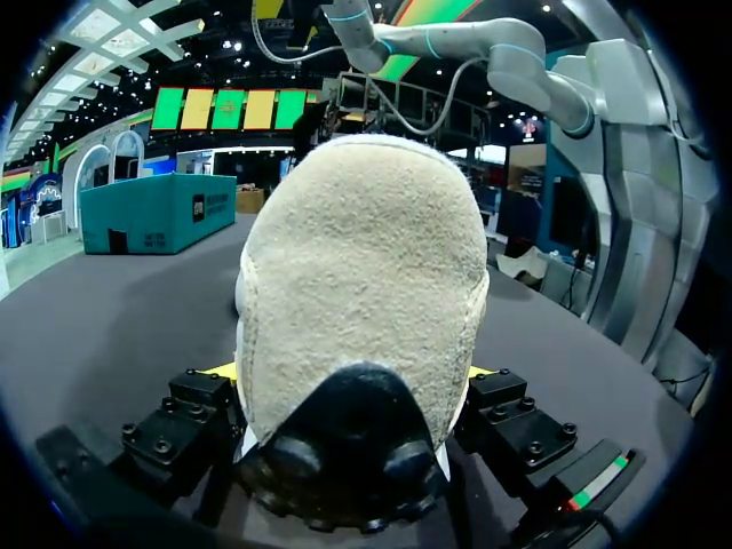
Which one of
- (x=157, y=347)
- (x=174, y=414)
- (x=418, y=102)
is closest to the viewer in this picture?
(x=174, y=414)

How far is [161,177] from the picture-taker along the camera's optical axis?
275 millimetres

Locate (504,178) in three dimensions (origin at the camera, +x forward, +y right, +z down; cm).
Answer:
(330.0, 245.6, -159.2)

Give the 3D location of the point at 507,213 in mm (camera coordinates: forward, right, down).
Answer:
(3314, 2414, -984)

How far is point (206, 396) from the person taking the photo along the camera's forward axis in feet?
0.188

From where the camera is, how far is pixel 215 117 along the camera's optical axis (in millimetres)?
3630

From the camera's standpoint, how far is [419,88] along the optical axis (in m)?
1.872

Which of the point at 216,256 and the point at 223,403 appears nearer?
the point at 223,403

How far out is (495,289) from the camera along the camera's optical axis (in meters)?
0.321

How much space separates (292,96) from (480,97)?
3.560 meters

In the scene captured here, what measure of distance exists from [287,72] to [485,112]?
3.975 metres

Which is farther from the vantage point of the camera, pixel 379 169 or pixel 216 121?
pixel 216 121

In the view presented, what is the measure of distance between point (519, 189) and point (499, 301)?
3.860m

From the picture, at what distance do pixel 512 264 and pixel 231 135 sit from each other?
5.205 meters

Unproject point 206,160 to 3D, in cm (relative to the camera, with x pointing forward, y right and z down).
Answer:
(392.4, -317.5, -236.4)

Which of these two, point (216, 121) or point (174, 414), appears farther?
point (216, 121)

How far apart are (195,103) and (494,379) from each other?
6.192m

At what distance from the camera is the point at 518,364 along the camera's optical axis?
0.515 ft

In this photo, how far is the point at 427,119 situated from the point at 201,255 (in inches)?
98.43

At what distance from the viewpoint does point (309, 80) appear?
3.662 m

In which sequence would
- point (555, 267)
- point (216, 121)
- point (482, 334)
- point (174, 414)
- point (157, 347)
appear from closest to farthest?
point (174, 414), point (157, 347), point (482, 334), point (555, 267), point (216, 121)

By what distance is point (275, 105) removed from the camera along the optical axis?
3778mm

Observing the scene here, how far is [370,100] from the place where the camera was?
1870mm
